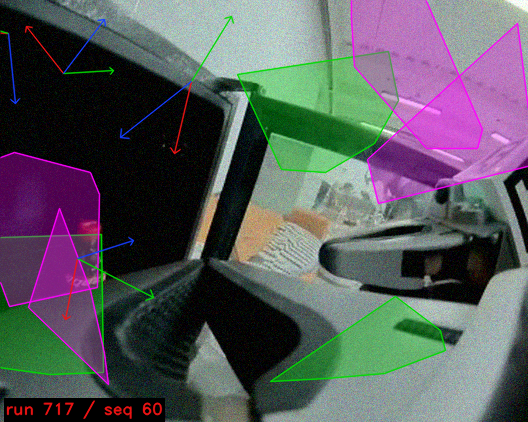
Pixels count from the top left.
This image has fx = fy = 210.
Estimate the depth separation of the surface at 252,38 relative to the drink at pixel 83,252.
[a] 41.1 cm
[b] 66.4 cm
[b]
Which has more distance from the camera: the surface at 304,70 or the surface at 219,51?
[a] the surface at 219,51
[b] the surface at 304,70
[b]
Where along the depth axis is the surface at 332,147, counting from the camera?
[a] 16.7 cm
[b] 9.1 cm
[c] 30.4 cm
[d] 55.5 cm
[c]
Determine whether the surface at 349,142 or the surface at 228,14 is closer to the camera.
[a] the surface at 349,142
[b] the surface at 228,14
[a]
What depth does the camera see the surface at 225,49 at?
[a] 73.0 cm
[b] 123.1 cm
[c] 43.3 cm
[a]
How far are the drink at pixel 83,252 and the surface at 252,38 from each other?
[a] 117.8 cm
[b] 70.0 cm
[a]
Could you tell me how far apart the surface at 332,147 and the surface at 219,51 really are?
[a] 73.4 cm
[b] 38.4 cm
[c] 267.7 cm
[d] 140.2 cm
[a]
